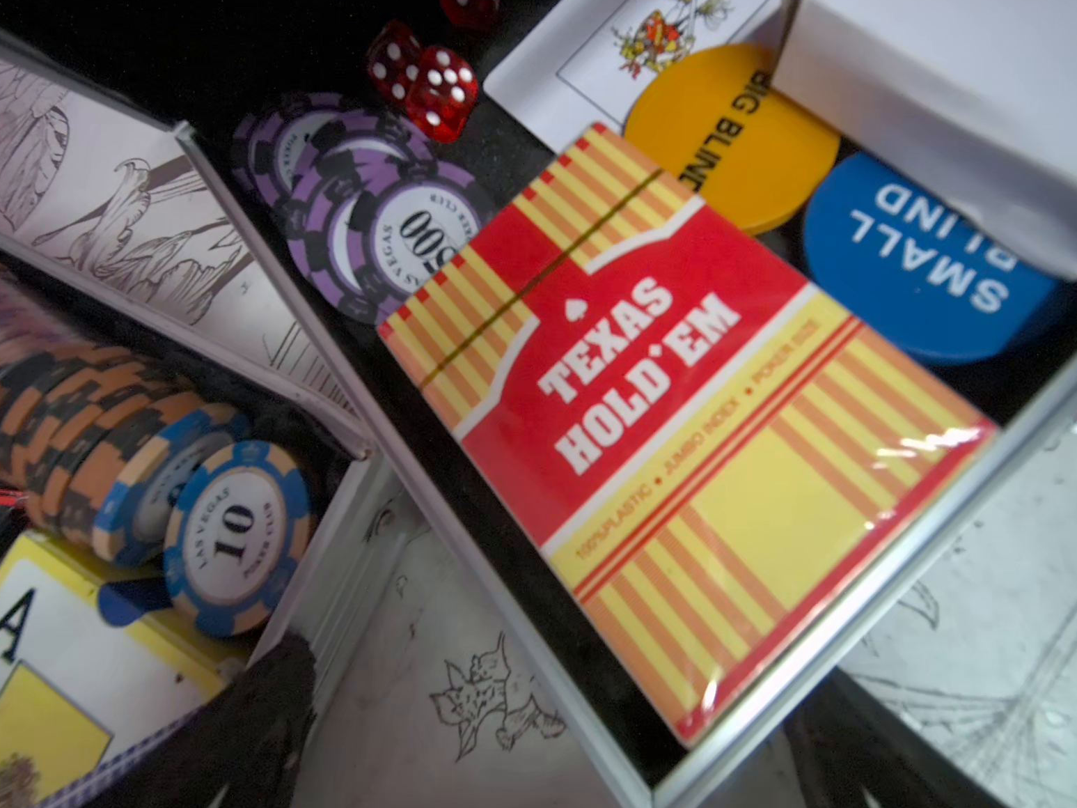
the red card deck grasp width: 83 mm.
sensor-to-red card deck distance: 74 mm.
